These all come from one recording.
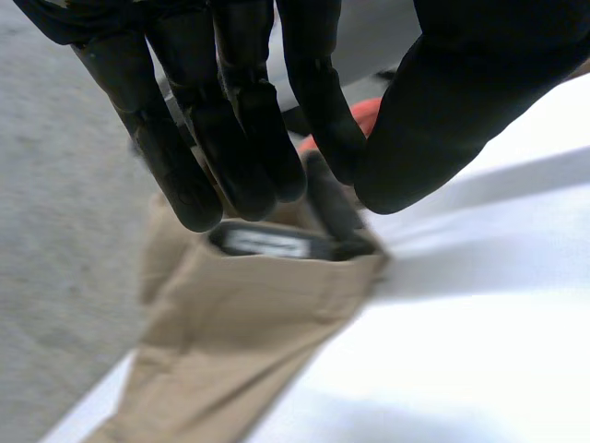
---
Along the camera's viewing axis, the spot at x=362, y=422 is 25.2 cm out.
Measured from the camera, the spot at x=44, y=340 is 58.7 cm away.
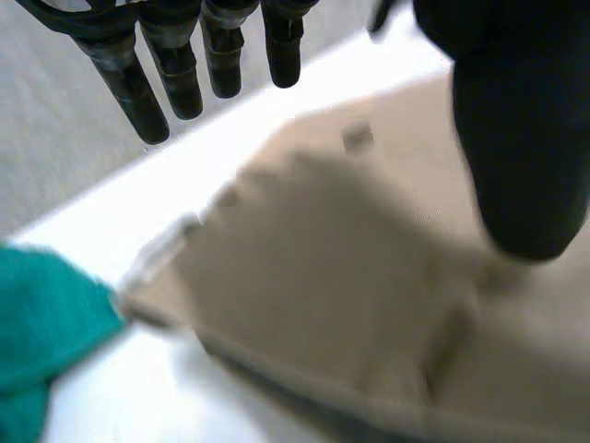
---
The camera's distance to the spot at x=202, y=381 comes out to 20.6 cm.
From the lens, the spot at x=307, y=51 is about 72.6 cm away.
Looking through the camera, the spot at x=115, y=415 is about 20.7 cm away.
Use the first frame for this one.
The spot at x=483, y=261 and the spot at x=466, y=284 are 3.0 cm apart.
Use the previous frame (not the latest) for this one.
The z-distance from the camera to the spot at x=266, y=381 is 34.3 cm.
